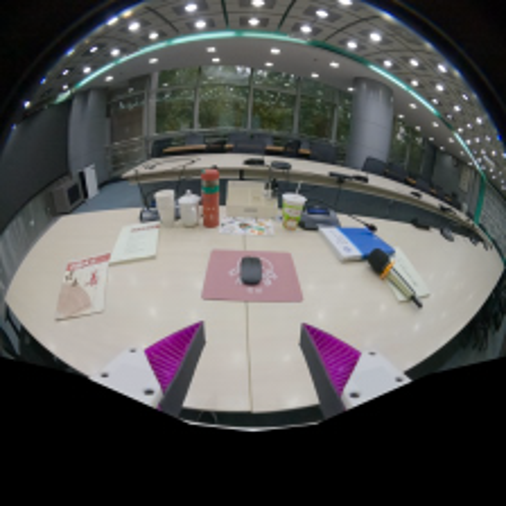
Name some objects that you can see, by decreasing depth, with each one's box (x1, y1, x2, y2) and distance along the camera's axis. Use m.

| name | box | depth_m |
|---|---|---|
| black microphone | [328, 172, 368, 183] | 1.764 |
| beige box | [226, 181, 278, 219] | 0.854 |
| illustrated paper booklet | [219, 217, 273, 235] | 0.789 |
| black microphone | [136, 167, 160, 221] | 0.770 |
| blue folder | [339, 228, 395, 260] | 0.712 |
| white paper cup | [282, 194, 307, 230] | 0.704 |
| white lidded mug | [178, 190, 201, 226] | 0.689 |
| illustrated paper booklet | [319, 226, 395, 262] | 0.678 |
| white paper cup | [154, 190, 174, 228] | 0.676 |
| red bottle | [201, 169, 219, 228] | 0.648 |
| illustrated paper booklet | [111, 221, 160, 264] | 0.641 |
| illustrated paper booklet | [389, 246, 429, 300] | 0.612 |
| black computer mouse | [239, 258, 262, 285] | 0.557 |
| pink mouse pad | [201, 251, 303, 303] | 0.550 |
| black microphone | [368, 248, 422, 307] | 0.548 |

